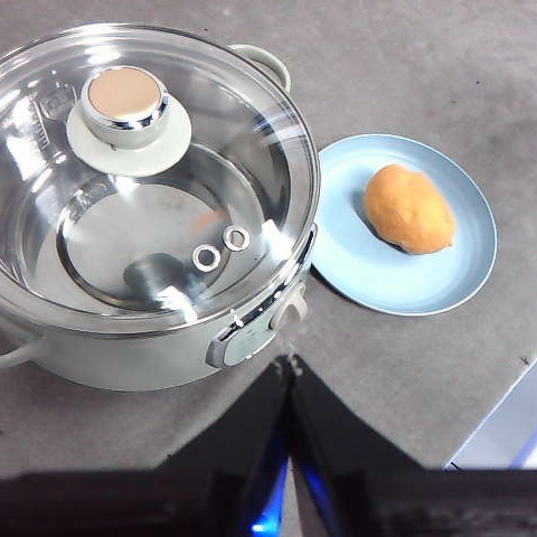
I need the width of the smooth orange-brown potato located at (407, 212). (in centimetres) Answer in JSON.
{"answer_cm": 8.9}
